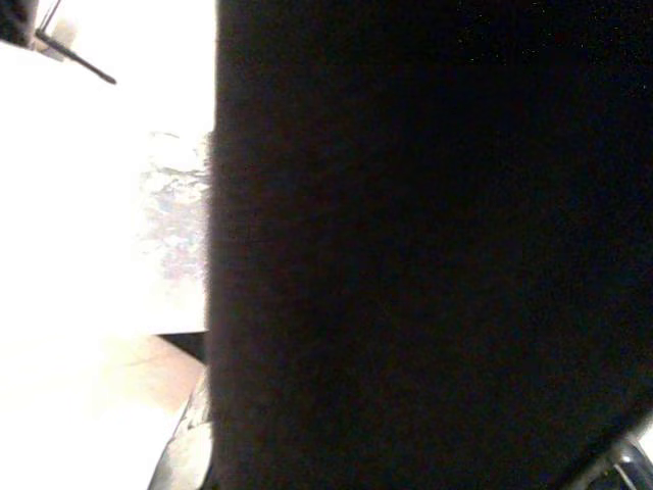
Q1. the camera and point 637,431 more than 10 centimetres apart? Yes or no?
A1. no

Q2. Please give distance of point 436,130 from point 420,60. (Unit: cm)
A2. 1.0 centimetres

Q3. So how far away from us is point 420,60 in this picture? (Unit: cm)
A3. 5.6 centimetres

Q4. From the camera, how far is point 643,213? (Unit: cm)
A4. 4.8 centimetres

